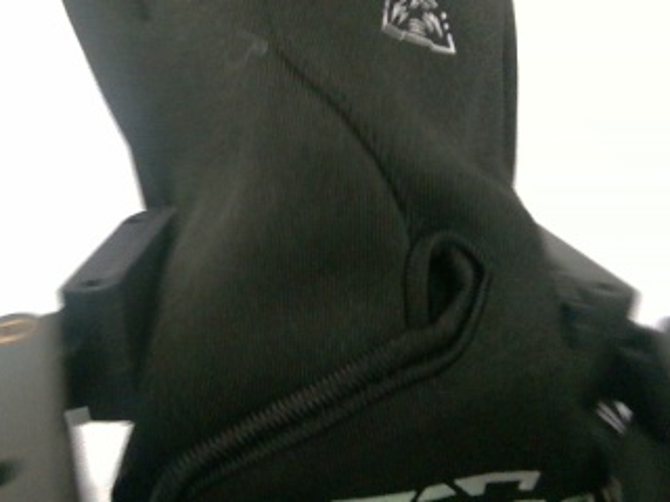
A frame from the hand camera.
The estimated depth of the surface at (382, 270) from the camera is 2.9 inches.
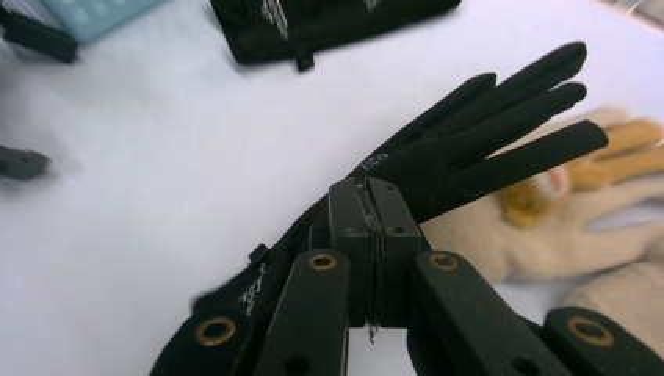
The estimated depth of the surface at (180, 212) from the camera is 8.2 inches.
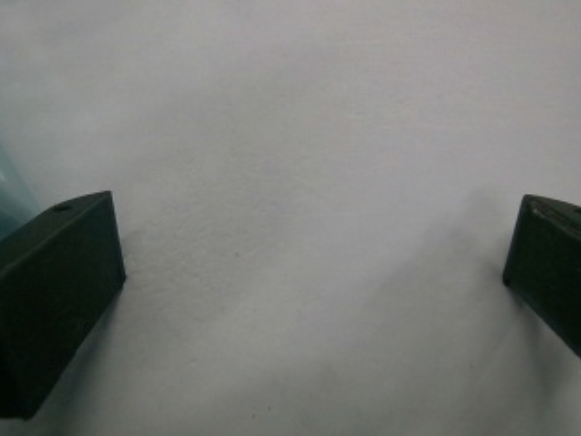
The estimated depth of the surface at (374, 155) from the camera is 4.4 inches.
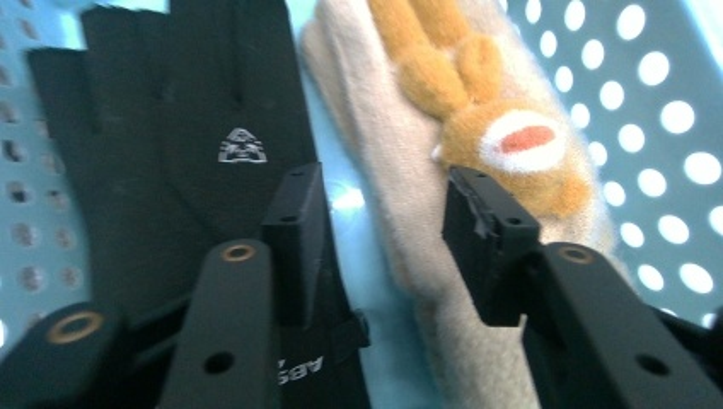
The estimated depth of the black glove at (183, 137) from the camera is 5.0 inches.
